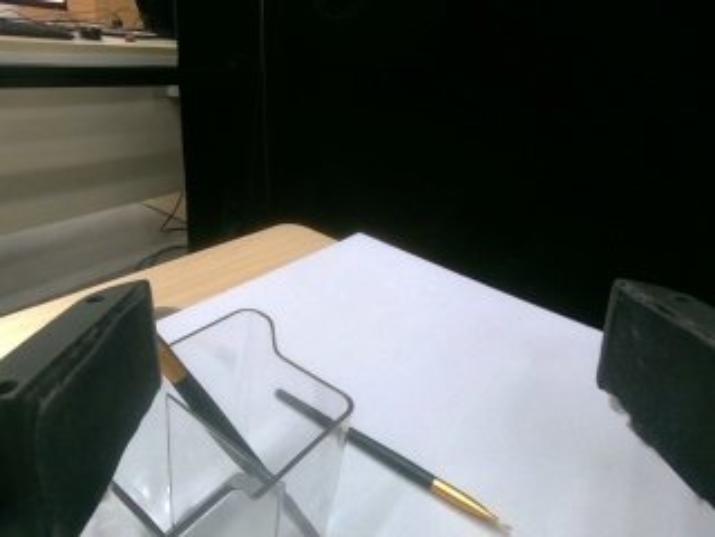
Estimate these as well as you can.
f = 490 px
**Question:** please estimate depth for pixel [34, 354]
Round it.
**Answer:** I'd estimate 6 centimeters.

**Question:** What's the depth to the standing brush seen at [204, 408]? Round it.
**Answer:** Looks like 18 centimeters.

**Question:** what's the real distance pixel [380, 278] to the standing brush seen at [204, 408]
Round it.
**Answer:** That's roughly 30 centimeters.

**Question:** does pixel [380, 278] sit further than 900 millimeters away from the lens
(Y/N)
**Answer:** N

